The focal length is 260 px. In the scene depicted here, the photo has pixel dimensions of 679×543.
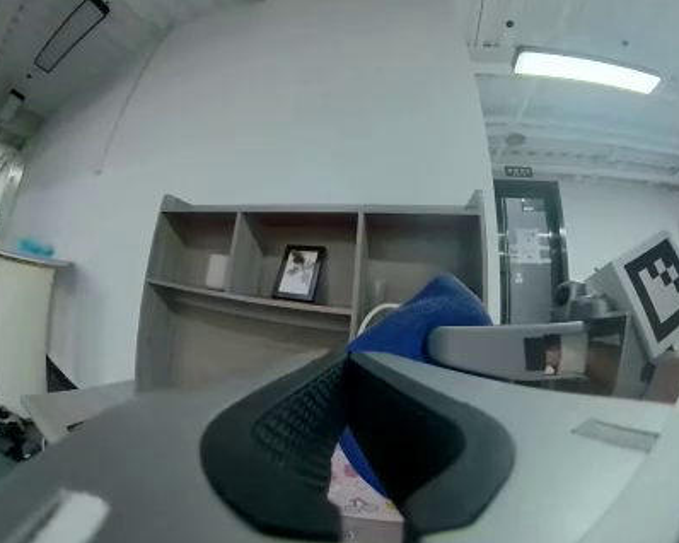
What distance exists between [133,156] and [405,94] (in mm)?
1365

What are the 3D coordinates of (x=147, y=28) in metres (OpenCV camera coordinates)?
(-1.584, -1.866, 1.207)

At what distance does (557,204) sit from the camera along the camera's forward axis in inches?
107.67

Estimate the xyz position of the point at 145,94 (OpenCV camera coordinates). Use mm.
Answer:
(-1248, -1064, 1161)

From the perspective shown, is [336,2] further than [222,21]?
No

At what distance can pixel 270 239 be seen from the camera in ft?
2.415

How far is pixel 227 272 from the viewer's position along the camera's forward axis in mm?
599

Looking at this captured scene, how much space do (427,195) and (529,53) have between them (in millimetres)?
1459

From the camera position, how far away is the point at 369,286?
0.642m

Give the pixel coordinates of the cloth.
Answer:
(415,301)

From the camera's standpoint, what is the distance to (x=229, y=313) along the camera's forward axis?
0.733 metres

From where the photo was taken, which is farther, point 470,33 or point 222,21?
point 470,33

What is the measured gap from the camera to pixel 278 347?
0.694m

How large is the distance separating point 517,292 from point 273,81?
3.401 metres

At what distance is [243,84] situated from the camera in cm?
91.3

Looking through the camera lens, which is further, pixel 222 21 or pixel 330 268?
pixel 222 21

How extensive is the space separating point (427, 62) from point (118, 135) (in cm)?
176.2

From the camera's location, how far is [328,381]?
94mm
